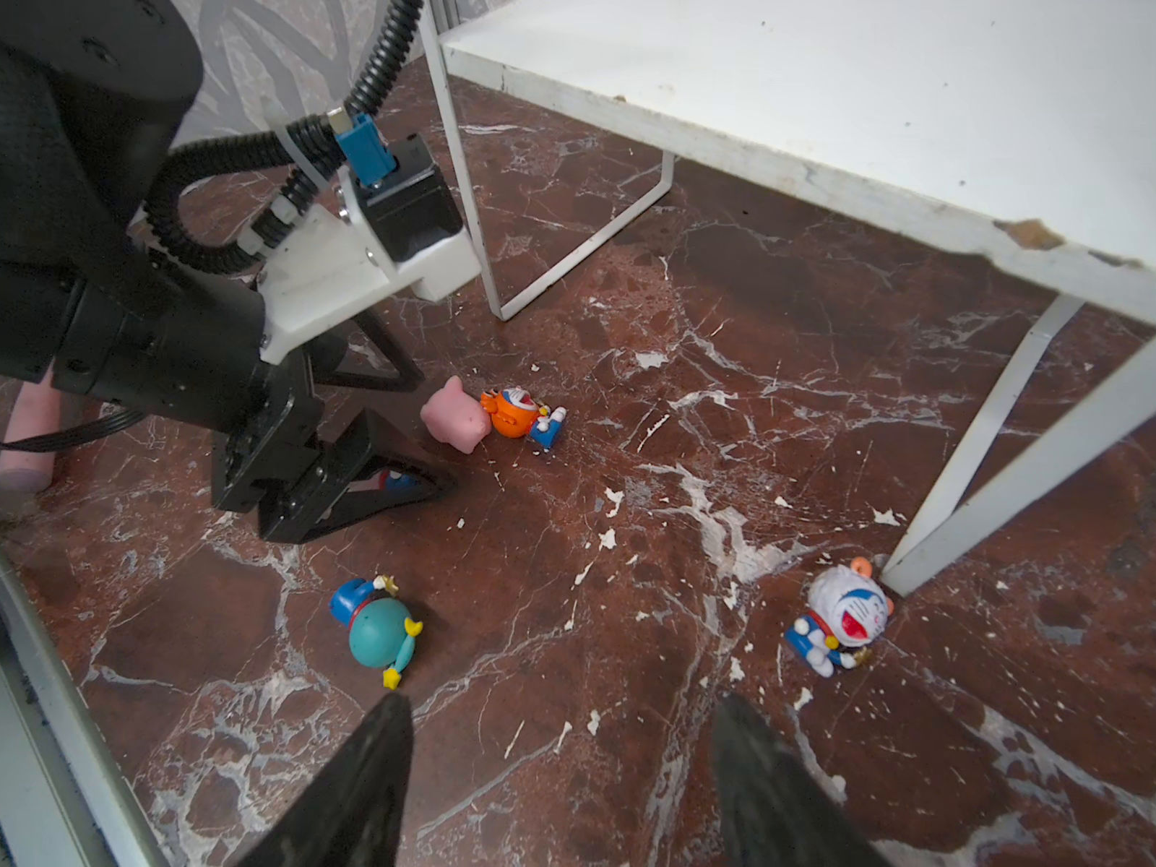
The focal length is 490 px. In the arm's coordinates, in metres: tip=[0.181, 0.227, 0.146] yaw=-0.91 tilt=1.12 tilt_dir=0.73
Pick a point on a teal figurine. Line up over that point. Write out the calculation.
Teal figurine: pixel (383, 633)
Spot straight below the gripper: (596, 776)
Offset right in the picture: about -0.094 m
Offset up in the picture: about 0.052 m
Picture right, in the arm's axes = (cos(yaw), sin(yaw)) = (cos(-0.91), sin(-0.91)) = (0.614, -0.790)
Picture up, in the arm's axes = (-sin(yaw), cos(yaw)) = (0.790, 0.614)
Move = offset right * picture right + offset up * picture up = -0.094 * (0.614, -0.790) + 0.052 * (0.790, 0.614) = (-0.017, 0.106) m
Goal = tip + move = (0.181, 0.227) + (-0.017, 0.106) = (0.164, 0.333) m
Distance to move = sqrt((-0.017)^2 + 0.106^2) = 0.107 m
Already lined up (within 0.02 m)? 0.107 >= 0.02, so no
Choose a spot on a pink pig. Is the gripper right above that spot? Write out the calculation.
Pink pig: pixel (455, 417)
Spot straight below the gripper: (596, 776)
Offset right in the picture: about -0.073 m
Offset up in the picture: about 0.165 m
Picture right, in the arm's axes = (cos(yaw), sin(yaw)) = (cos(-0.91), sin(-0.91)) = (0.614, -0.790)
Picture up, in the arm's axes = (-sin(yaw), cos(yaw)) = (0.790, 0.614)
Move = offset right * picture right + offset up * picture up = -0.073 * (0.614, -0.790) + 0.165 * (0.790, 0.614) = (0.086, 0.159) m
Goal = tip + move = (0.181, 0.227) + (0.086, 0.159) = (0.267, 0.386) m
Distance to move = sqrt(0.086^2 + 0.159^2) = 0.181 m
Lined up (within 0.02 m)? 0.181 >= 0.02, so no
